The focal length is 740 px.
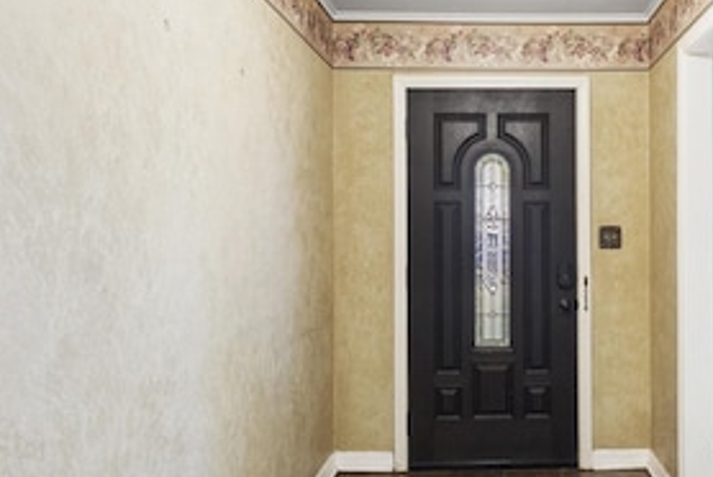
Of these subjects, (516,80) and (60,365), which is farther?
(516,80)

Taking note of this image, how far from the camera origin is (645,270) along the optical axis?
12.5 feet

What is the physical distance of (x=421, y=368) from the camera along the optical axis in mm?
4099

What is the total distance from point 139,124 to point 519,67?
2476 millimetres

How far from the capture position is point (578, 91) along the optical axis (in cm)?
387

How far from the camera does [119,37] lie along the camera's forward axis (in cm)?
186

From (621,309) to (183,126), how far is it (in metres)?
2.60

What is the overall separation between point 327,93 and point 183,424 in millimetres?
2249

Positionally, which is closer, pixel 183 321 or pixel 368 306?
pixel 183 321

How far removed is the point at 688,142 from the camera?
10.2 ft

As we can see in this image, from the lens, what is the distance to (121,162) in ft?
6.18

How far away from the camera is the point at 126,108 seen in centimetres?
191

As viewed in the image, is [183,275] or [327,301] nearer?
[183,275]

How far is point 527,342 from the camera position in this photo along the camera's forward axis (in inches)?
157

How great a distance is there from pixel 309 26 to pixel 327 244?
111 cm

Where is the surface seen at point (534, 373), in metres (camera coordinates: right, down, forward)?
(1.00, 0.75, 3.99)

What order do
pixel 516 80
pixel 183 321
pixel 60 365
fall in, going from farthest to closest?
pixel 516 80
pixel 183 321
pixel 60 365

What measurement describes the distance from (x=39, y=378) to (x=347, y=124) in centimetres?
278

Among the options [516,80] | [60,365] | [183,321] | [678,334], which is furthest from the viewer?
[516,80]

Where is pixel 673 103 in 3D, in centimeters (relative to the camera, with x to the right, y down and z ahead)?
(150, -64, 329)

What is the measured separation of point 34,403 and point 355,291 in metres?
2.67

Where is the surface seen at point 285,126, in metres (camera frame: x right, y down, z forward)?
(-0.27, -0.47, 3.24)

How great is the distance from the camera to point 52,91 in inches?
63.2
